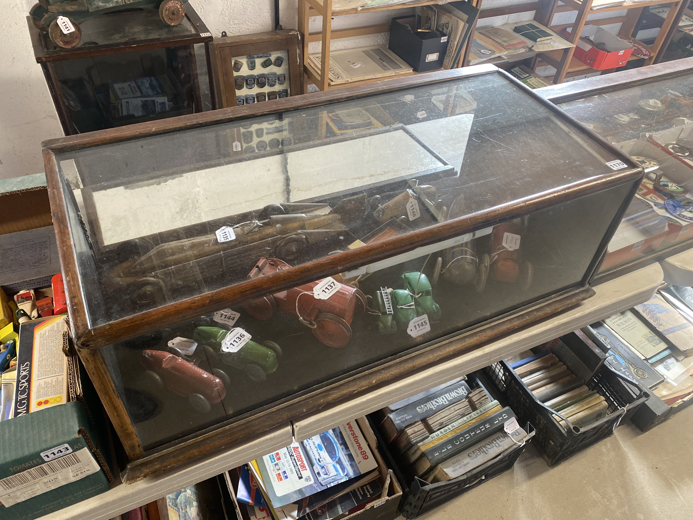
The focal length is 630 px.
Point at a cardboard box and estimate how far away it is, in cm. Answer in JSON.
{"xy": [599, 55], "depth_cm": 220.9}
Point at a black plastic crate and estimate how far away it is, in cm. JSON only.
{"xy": [550, 427], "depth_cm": 135.8}
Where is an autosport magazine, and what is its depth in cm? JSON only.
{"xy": [315, 463], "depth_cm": 120.8}
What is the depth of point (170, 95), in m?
1.487
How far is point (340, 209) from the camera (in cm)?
95.2
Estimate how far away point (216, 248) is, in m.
0.882
